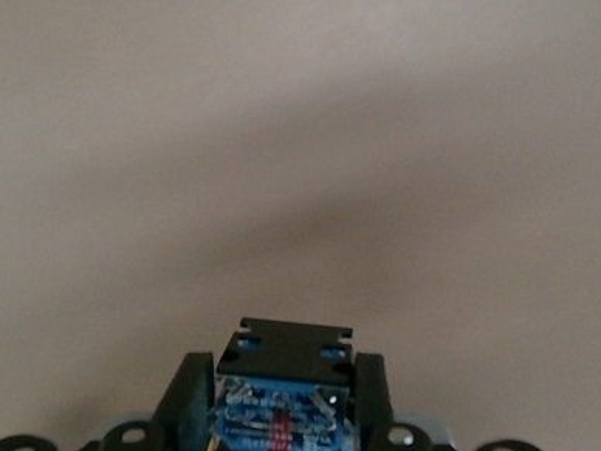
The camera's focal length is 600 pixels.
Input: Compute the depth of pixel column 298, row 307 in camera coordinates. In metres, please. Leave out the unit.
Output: 0.456
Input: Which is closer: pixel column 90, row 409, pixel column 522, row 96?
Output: pixel column 522, row 96
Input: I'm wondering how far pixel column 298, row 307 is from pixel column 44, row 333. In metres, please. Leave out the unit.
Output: 0.199
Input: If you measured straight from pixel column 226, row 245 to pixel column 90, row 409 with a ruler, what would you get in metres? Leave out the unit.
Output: 0.179
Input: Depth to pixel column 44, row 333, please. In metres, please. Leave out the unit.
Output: 0.479
